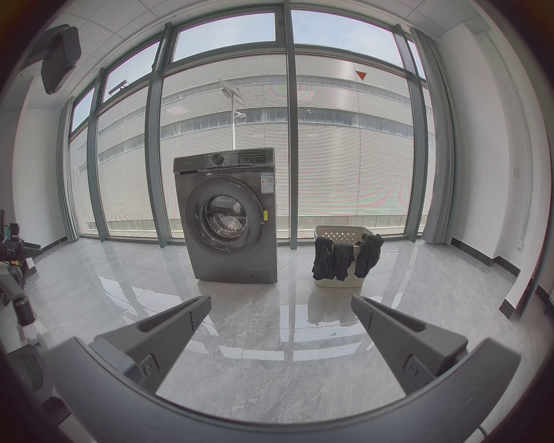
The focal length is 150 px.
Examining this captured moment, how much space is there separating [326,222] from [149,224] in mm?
2150

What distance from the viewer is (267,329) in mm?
630

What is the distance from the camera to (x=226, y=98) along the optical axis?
116.1cm

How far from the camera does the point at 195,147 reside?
130.8cm

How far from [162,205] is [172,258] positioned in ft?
2.083

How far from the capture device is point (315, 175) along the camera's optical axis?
4.554 feet

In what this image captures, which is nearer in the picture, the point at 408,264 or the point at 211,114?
the point at 408,264

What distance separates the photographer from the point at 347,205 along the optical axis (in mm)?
1476

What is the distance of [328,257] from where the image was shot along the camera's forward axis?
2.442ft

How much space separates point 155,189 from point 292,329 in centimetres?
177.8

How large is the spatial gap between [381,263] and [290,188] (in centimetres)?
103.4

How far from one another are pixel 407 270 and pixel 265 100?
1945 mm

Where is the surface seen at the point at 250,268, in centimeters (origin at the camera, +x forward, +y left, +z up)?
(91.6, 16.8, -30.2)

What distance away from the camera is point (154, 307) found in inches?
26.57

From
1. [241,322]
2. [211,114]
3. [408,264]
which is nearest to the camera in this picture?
[241,322]

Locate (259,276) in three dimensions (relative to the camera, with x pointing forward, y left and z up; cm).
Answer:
(93.5, 11.8, -35.8)

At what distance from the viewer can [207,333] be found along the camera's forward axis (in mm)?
586

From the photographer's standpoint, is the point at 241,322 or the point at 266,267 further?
the point at 266,267

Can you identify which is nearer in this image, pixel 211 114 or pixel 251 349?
pixel 251 349

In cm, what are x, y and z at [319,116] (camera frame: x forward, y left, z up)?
(120.6, -39.6, 98.4)

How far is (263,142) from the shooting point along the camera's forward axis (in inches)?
51.09

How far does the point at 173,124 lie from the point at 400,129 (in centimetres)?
247.0

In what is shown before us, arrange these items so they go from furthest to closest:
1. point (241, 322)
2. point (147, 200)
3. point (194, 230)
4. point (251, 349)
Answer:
point (147, 200) → point (194, 230) → point (241, 322) → point (251, 349)
